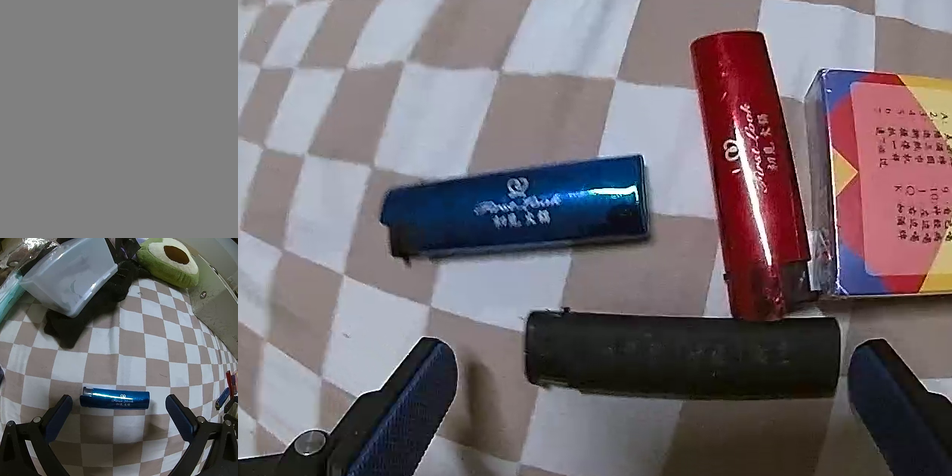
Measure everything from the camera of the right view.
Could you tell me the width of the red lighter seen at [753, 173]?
~2.2 centimetres.

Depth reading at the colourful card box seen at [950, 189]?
~10.2 centimetres.

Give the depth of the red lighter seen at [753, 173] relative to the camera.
~11.7 centimetres.

